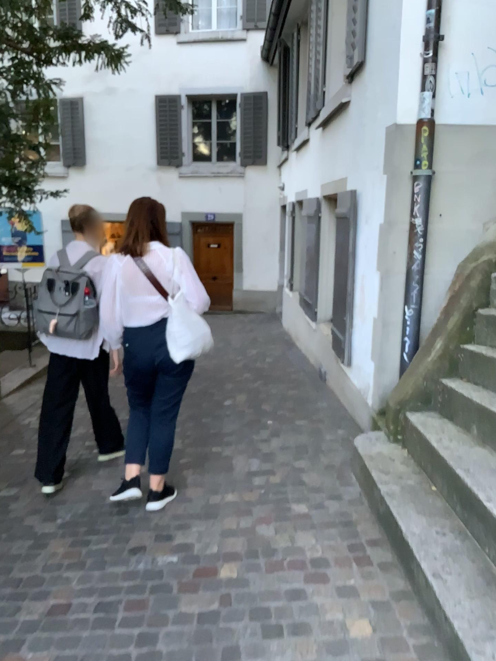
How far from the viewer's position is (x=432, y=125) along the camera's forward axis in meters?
3.41

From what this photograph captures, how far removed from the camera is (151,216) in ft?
9.10

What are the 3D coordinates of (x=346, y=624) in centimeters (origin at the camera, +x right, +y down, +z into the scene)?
(37, 110, 210)

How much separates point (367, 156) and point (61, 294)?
2350 mm

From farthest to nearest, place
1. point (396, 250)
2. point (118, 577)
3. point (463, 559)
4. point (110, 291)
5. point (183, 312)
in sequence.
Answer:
point (396, 250), point (110, 291), point (183, 312), point (118, 577), point (463, 559)

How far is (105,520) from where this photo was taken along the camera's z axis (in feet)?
9.74

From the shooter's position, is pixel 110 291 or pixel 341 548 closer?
pixel 341 548

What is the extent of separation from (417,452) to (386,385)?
0.84 m

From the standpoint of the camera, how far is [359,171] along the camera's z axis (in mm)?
4240

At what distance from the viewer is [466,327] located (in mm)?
3264

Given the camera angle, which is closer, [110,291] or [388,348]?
[110,291]

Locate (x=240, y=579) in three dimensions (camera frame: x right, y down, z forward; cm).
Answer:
(-3, 107, 240)

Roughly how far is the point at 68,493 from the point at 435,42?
11.4 ft

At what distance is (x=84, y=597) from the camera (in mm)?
2325

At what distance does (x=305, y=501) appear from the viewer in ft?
10.1

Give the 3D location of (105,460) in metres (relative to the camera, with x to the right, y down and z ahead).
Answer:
(-0.97, 0.88, 3.79)

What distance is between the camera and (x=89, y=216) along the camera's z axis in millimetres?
3334

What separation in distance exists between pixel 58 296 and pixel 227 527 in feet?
5.16

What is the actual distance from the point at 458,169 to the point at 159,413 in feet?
7.89

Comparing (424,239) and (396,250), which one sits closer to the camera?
(424,239)

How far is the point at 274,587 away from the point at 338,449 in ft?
5.26

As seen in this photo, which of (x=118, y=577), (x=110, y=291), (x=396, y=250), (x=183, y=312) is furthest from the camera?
(x=396, y=250)

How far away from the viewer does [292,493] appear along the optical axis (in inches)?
126
